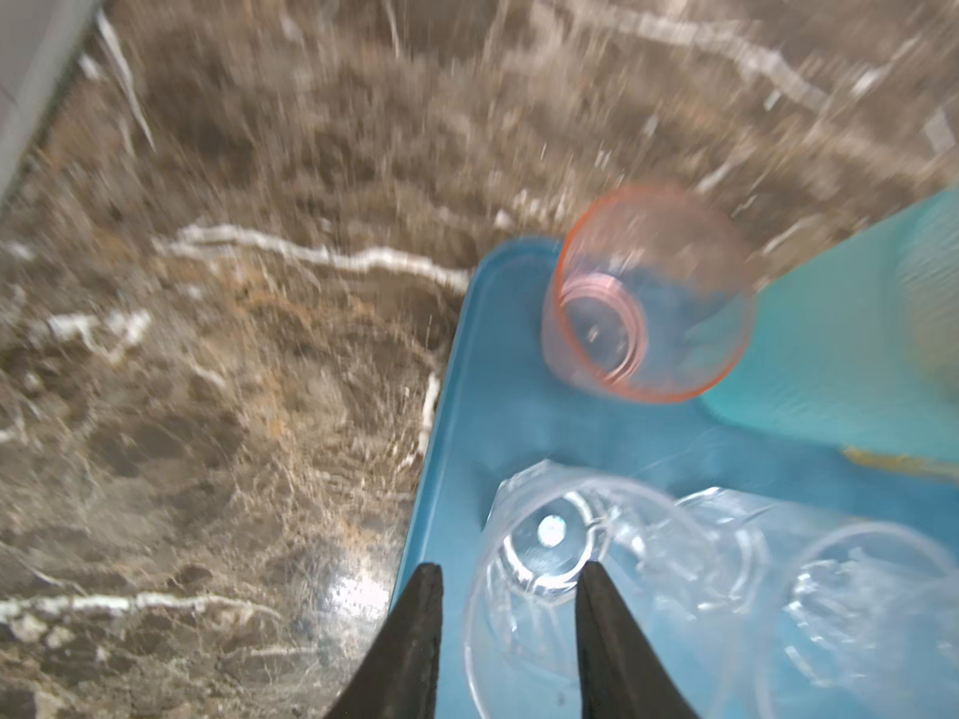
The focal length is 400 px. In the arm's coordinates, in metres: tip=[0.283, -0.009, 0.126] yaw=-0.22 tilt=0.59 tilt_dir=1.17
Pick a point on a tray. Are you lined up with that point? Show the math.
Tray: at (513, 417)
Where the gripper would land: (477, 493)
Error right in the picture ≈ 0.019 m
Error up in the picture ≈ 0.036 m
Picture right, in the arm's axes = (cos(yaw), sin(yaw)) = (cos(-0.22), sin(-0.22)) = (0.976, -0.218)
Picture up, in the arm's axes = (-sin(yaw), cos(yaw)) = (0.218, 0.976)
Move = error right × picture right + error up × picture up = 0.019 × (0.976, -0.218) + 0.036 × (0.218, 0.976) = (0.026, 0.031) m
Goal = tip + move = (0.283, -0.009) + (0.026, 0.031) = (0.309, 0.022) m
Distance to move = √(0.026² + 0.031²) = 0.040 m
Lined up (within 0.02 m)? 0.040 ≥ 0.02, so no
